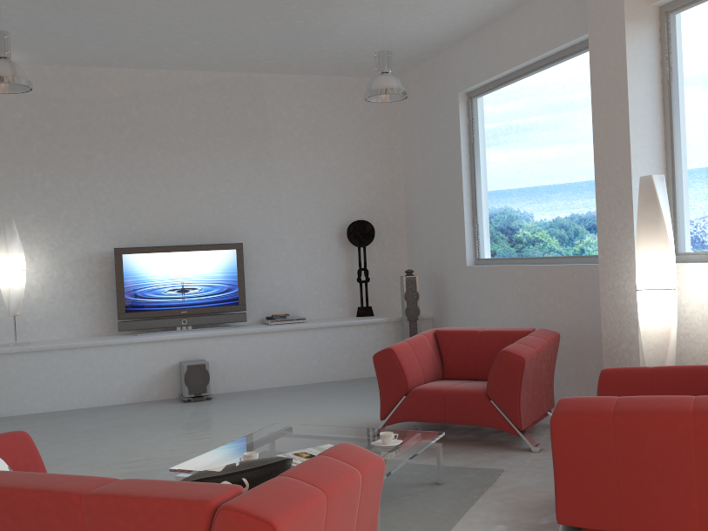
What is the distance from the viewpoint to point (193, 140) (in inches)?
337

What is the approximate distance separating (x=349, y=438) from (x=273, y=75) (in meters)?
5.49

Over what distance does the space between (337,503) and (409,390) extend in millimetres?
3280

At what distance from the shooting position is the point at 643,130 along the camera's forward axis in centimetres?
538

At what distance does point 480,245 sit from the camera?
8.02 meters

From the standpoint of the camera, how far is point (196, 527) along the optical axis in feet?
6.64

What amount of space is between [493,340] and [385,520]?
91.2 inches

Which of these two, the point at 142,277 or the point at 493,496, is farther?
the point at 142,277

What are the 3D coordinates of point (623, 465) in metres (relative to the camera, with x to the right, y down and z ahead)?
(1.13, 0.84, 3.23)

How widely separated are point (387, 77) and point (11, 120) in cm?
404

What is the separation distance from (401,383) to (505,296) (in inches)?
85.9

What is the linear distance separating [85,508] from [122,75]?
6966 millimetres

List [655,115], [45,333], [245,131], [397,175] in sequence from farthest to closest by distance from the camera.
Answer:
[397,175]
[245,131]
[45,333]
[655,115]

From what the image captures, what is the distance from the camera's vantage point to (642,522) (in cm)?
320

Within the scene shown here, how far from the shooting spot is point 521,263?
23.8 ft

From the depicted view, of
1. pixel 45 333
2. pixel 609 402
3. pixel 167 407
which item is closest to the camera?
pixel 609 402

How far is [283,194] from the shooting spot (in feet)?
29.3

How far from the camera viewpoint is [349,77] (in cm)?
921

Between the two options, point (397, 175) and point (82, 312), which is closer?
point (82, 312)

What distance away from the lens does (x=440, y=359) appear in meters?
6.10

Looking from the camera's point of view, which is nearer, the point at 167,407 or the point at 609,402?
the point at 609,402

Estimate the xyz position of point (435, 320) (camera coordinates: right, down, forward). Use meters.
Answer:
(0.93, 0.63, 8.80)

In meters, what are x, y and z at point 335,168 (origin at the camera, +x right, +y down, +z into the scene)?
(-0.22, -1.15, 9.14)
